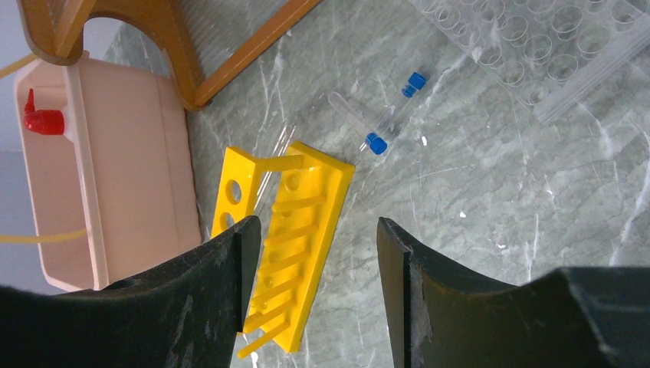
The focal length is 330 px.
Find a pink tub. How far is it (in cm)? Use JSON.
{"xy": [111, 184], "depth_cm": 37.1}
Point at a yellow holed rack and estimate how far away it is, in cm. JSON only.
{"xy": [316, 176], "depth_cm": 32.9}
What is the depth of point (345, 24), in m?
0.308
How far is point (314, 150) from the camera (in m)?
0.341
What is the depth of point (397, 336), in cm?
10.4
